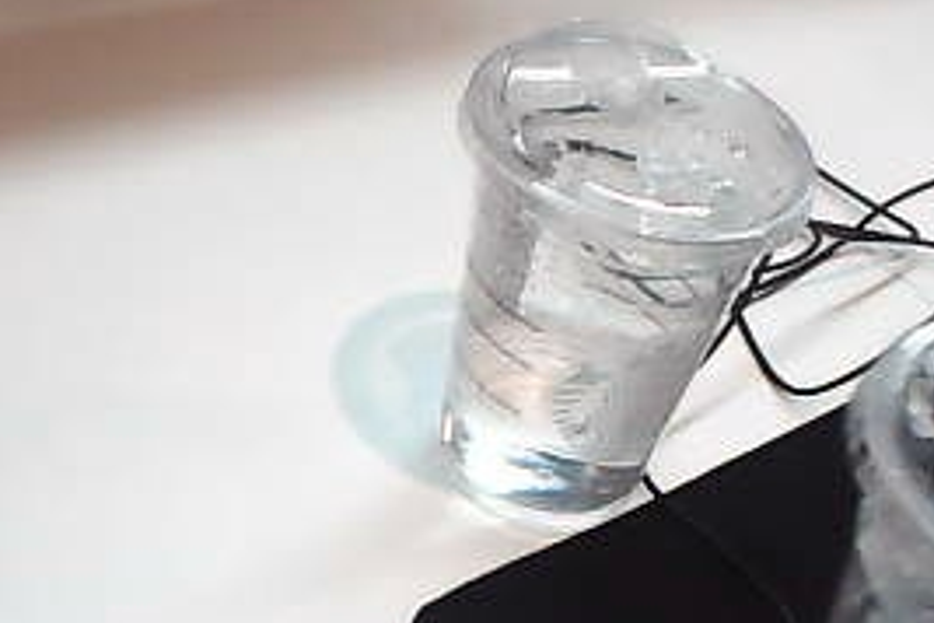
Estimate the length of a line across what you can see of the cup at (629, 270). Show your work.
Real span ~ 13.9 cm
Edges: (616, 502), (643, 34)
Span in pixels = sqrt((643 - 616)**2 + (502 - 34)**2) = 469 px
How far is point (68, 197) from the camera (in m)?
0.56
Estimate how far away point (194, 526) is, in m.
0.46
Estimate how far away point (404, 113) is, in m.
0.64
